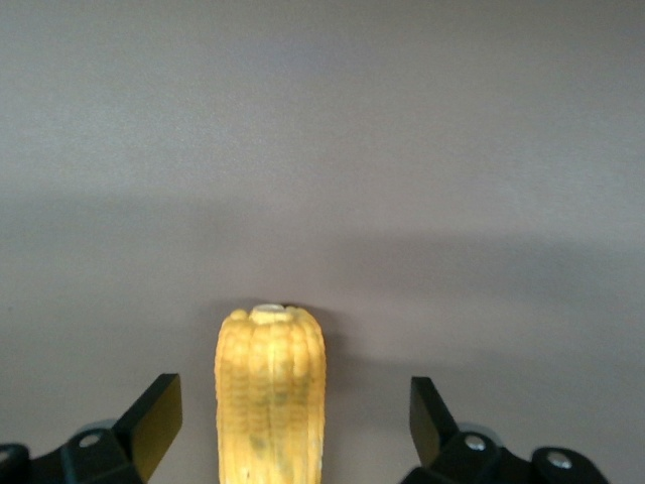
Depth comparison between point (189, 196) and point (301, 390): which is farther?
My answer is point (189, 196).
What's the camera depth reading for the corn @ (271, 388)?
Estimated at 16.0 cm.
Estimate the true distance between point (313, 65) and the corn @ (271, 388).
Around 15.1 cm.
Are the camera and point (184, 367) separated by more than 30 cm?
nope
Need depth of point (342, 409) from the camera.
About 20.8 cm from the camera.
